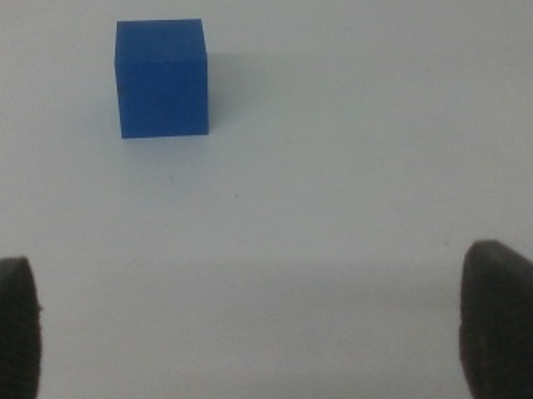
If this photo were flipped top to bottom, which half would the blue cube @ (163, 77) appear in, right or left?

left

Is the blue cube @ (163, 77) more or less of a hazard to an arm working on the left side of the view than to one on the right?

more

